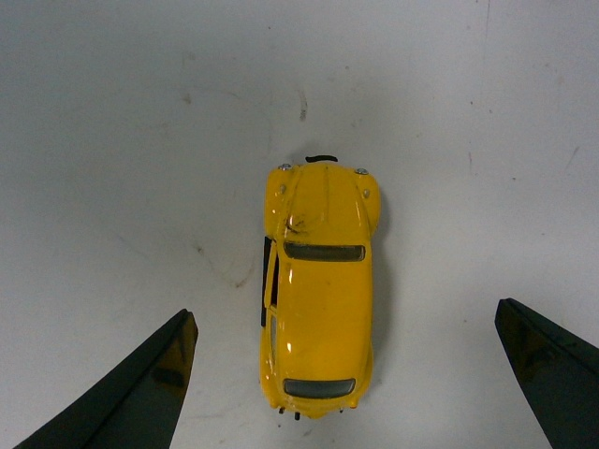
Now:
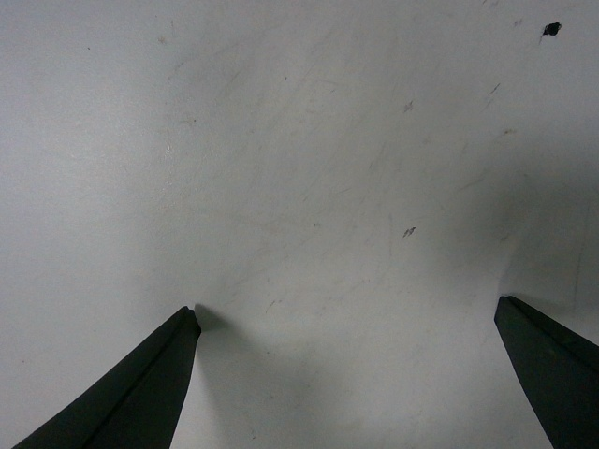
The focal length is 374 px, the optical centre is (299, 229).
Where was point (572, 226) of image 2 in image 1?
out of view
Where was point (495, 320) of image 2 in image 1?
on the gripper
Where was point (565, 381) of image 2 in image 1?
on the gripper
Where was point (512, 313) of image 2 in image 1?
on the gripper
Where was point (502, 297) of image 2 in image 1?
on the gripper
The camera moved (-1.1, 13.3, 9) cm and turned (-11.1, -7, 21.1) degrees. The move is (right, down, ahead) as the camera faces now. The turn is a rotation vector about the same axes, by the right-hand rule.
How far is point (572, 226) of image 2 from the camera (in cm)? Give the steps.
Same point in image 1: out of view, so can't triangulate
Depth by eye ≈ 9.6 cm
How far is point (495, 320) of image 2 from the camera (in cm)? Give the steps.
Same point in image 1: it moves with the camera, so can't triangulate
Depth by eye ≈ 9.8 cm
